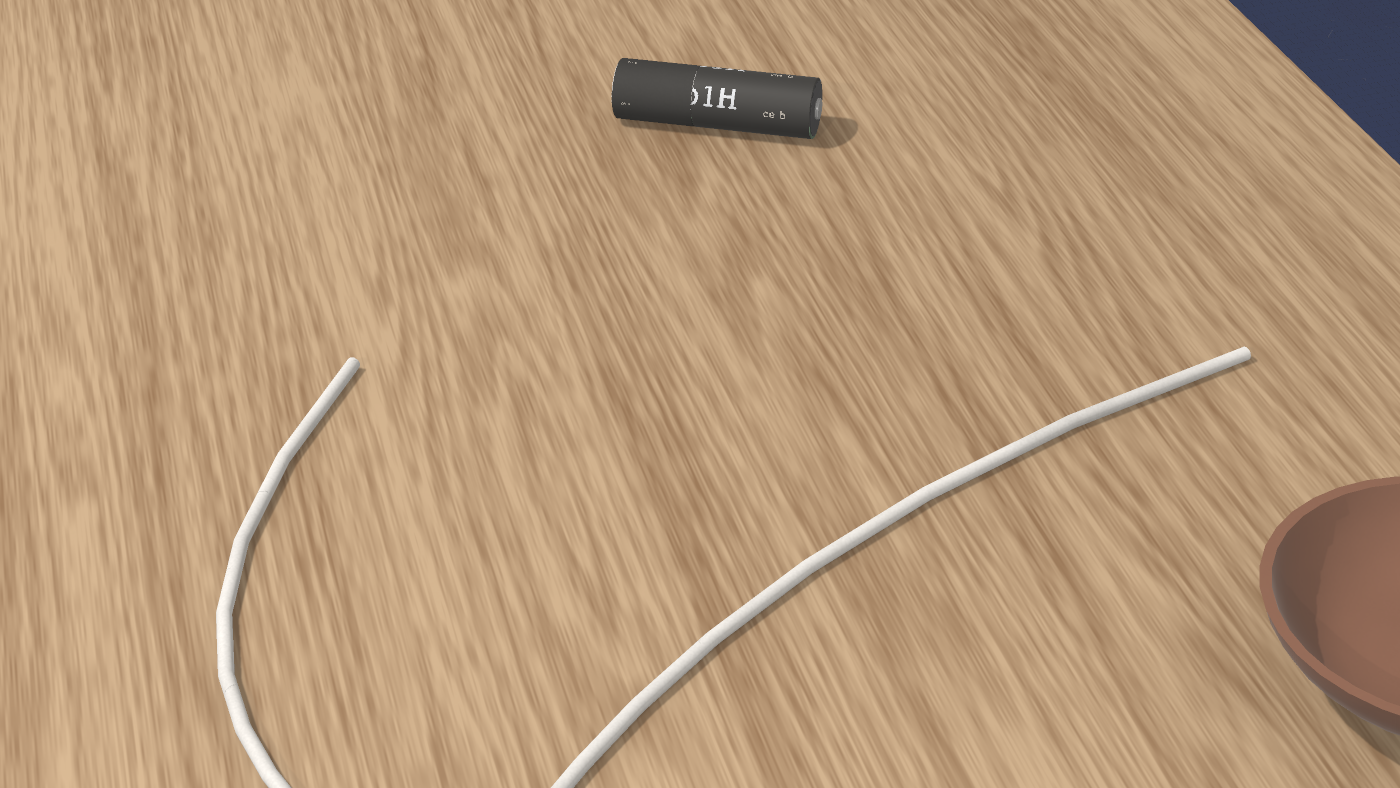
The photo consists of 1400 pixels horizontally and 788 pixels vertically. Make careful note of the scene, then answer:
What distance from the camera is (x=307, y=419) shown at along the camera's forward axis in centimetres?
67.2

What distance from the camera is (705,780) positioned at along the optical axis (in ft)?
1.831

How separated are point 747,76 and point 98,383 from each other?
0.243 meters

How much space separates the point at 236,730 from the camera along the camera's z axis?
0.572 metres

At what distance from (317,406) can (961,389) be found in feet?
0.614

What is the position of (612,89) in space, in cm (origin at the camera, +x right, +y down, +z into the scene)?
(-3.0, -10.5, 80.4)

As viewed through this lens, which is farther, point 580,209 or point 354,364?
point 580,209

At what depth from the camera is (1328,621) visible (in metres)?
0.590

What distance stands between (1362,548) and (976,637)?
4.05 inches

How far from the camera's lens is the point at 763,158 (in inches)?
31.23

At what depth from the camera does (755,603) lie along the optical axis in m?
0.603

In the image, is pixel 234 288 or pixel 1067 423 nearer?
pixel 1067 423

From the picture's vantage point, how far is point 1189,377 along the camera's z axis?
0.680 metres

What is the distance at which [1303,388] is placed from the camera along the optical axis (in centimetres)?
67.9

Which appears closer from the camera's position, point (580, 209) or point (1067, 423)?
point (1067, 423)

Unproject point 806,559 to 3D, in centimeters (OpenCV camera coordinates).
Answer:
(2.8, 4.4, 61.7)

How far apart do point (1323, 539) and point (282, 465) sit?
0.283 meters
